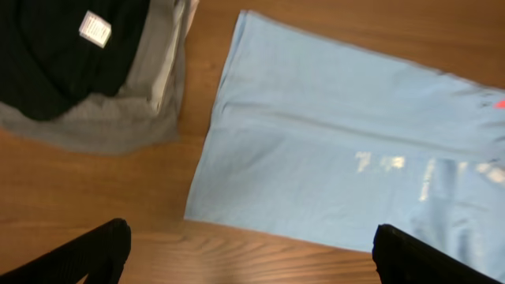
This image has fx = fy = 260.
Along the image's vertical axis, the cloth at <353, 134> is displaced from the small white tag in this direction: down.
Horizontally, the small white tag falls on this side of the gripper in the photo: left
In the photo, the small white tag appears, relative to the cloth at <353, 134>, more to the left.
